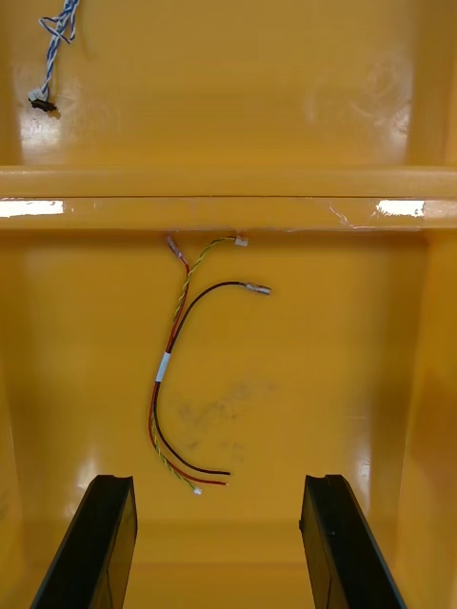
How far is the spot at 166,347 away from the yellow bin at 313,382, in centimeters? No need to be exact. 11 cm
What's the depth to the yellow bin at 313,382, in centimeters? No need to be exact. 27 cm
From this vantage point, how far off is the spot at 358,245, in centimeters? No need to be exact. 25 cm
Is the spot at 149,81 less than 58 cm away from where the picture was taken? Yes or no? Yes
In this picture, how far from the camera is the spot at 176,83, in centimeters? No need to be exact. 23 cm
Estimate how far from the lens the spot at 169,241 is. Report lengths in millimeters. 250 mm
